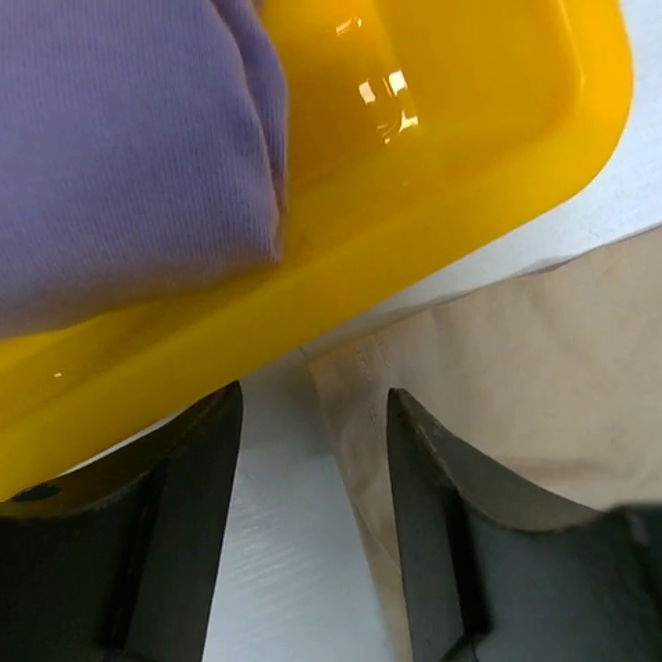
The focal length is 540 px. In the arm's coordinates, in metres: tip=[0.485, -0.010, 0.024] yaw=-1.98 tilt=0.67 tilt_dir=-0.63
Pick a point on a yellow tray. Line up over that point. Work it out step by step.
Yellow tray: pixel (444, 124)
Going straight down, the gripper lands at: (308, 386)
Offset right in the image ≈ 0.032 m
Offset up in the image ≈ 0.072 m
Image right, in the arm's axes = (cos(yaw), sin(yaw)) = (cos(-1.98), sin(-1.98)) = (-0.398, -0.917)
Image up, in the arm's axes = (-sin(yaw), cos(yaw)) = (0.917, -0.398)
Move = offset right × image right + offset up × image up = 0.032 × (-0.398, -0.917) + 0.072 × (0.917, -0.398) = (0.053, -0.058) m
Target = tip + move = (0.485, -0.010) + (0.053, -0.058) = (0.538, -0.068) m
Length of the move = √(0.053² + (-0.058)²) = 0.079 m
Lined up before the move (within 0.02 m)? 0.079 ≥ 0.02, so no
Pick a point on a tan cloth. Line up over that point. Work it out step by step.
Tan cloth: pixel (614, 373)
Going straight down, the gripper lands at: (308, 386)
Offset right in the image ≈ 0.103 m
Offset up in the image ≈ 0.000 m
Image right, in the arm's axes = (cos(yaw), sin(yaw)) = (cos(-1.98), sin(-1.98)) = (-0.398, -0.917)
Image up, in the arm's axes = (-sin(yaw), cos(yaw)) = (0.917, -0.398)
Move = offset right × image right + offset up × image up = 0.103 × (-0.398, -0.917) + 0.000 × (0.917, -0.398) = (-0.041, -0.094) m
Target = tip + move = (0.485, -0.010) + (-0.041, -0.094) = (0.444, -0.104) m
Length of the move = √((-0.041)² + (-0.094)²) = 0.103 m
Lined up before the move (within 0.02 m)? 0.103 ≥ 0.02, so no
